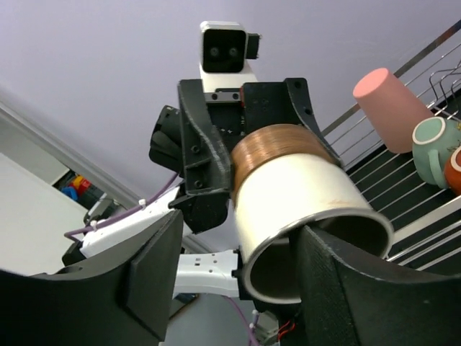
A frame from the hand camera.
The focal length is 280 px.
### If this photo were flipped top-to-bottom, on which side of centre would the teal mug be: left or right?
right

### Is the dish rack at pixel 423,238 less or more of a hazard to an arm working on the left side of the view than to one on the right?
less

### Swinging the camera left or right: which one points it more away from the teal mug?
left

